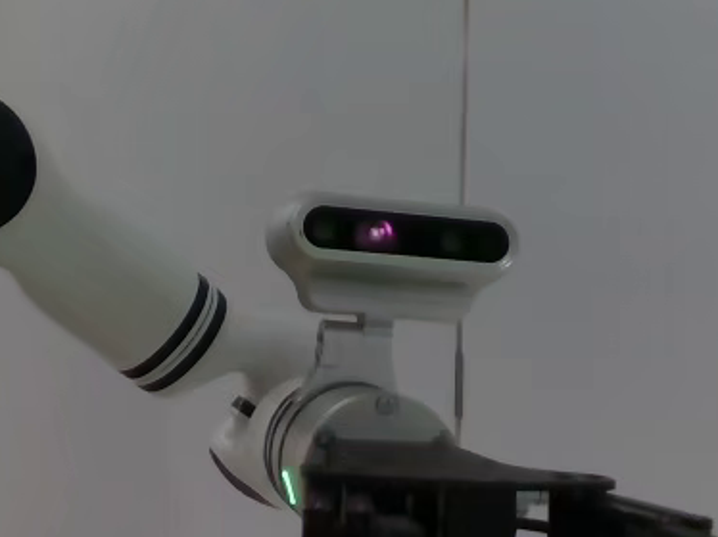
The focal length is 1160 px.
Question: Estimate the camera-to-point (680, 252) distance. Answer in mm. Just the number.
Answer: 803

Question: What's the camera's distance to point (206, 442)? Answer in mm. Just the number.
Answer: 784

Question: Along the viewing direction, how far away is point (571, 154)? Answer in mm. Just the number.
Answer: 796

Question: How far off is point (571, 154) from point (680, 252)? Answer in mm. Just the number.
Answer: 101

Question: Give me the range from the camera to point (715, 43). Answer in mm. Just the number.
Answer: 801

